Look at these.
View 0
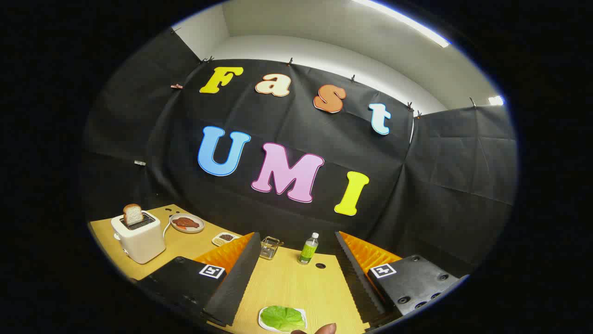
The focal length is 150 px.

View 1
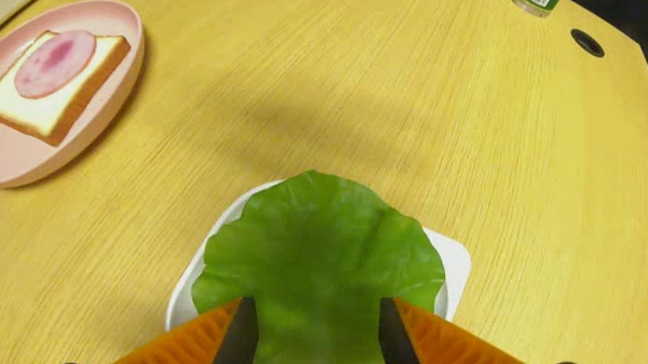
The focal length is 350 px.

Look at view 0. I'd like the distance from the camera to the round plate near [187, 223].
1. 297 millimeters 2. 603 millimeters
2
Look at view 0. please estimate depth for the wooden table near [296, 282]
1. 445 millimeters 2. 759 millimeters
1
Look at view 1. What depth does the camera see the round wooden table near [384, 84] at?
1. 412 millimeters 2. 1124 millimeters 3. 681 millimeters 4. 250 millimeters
4
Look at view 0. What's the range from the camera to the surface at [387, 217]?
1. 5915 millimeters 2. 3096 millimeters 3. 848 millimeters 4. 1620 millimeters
3
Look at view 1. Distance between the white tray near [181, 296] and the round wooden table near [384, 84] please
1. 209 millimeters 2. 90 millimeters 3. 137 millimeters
1
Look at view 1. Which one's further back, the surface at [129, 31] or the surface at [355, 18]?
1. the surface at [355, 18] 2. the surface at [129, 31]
1
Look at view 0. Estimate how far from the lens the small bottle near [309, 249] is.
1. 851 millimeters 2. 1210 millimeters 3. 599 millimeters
3
